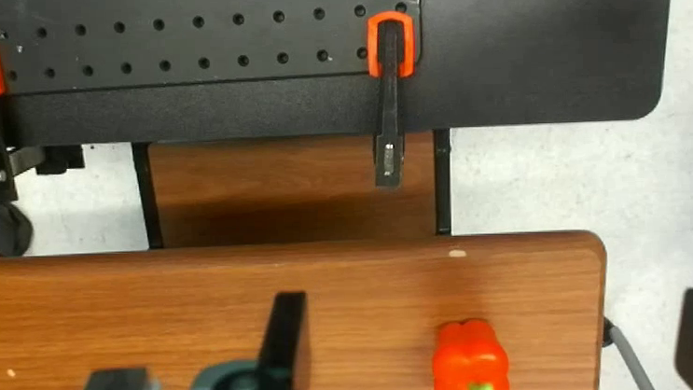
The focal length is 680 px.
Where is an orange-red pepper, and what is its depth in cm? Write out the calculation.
Position in the image: (470, 365)
Edges: (432, 364), (508, 364)
Apparent span = 508 − 432 = 76 px
Physical span ≈ 4.8 cm
Distance = focal length × physical span / apparent span = 680 × 4.8 / 76 = 42.9 cm
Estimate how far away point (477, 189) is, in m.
1.338
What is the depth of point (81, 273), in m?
0.451
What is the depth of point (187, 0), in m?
0.416
